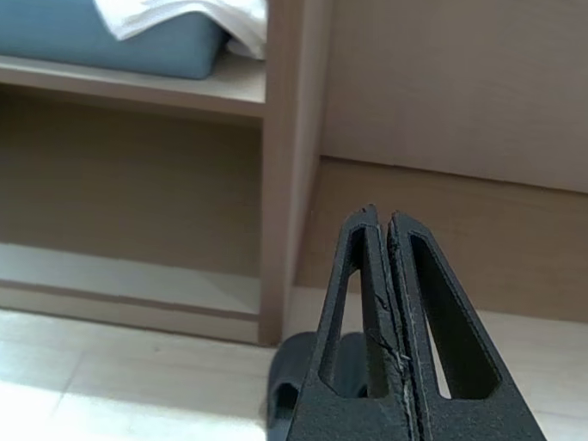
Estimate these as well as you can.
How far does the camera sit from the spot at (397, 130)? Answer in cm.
approximately 119.0 centimeters

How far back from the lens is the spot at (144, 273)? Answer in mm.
approximately 885 millimeters

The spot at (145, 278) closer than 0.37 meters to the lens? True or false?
false

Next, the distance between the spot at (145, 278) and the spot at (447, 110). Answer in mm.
approximately 684 millimeters

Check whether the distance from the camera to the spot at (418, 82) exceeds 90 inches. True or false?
false

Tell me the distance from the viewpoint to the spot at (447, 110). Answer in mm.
approximately 1139 millimeters

